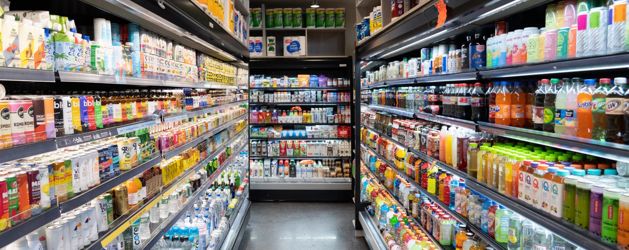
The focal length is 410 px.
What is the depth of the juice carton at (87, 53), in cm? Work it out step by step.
Edge pixels: (85, 35), (88, 72)
Actual size ≈ 17.1 cm
Size in pixels = √((88 − 85)² + (72 − 35)²) = 37 px
Depth = focal length × actual size ÷ size in pixels = 410 × 17.1 ÷ 37 = 189.5 cm
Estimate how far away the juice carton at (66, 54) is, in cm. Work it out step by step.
Edge pixels: (63, 33), (64, 70)
Actual size ≈ 15.9 cm
Size in pixels = √((64 − 63)² + (70 − 33)²) = 37 px
Depth = focal length × actual size ÷ size in pixels = 410 × 15.9 ÷ 37 = 176.2 cm
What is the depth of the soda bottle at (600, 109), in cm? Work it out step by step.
Edge pixels: (602, 78), (597, 139)
Actual size ≈ 22.8 cm
Size in pixels = √((602 − 597)² + (139 − 78)²) = 61 px
Depth = focal length × actual size ÷ size in pixels = 410 × 22.8 ÷ 61 = 153.2 cm
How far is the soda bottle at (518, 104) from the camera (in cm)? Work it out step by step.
Edge pixels: (517, 81), (517, 127)
Actual size ≈ 23.2 cm
Size in pixels = 127 − 81 = 46 px
Depth = focal length × actual size ÷ size in pixels = 410 × 23.2 ÷ 46 = 206.8 cm
